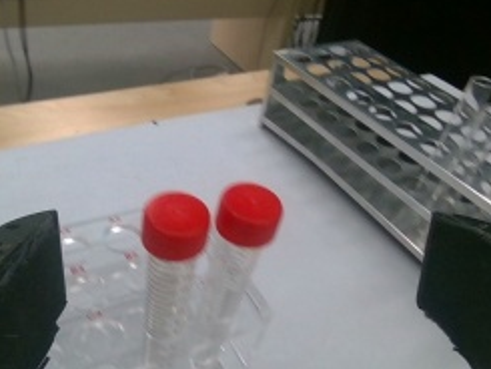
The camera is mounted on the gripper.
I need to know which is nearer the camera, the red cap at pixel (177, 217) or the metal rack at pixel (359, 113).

The red cap

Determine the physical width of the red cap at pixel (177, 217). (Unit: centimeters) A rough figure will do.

2 centimeters

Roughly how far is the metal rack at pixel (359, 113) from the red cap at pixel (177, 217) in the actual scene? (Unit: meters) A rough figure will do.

0.23 meters

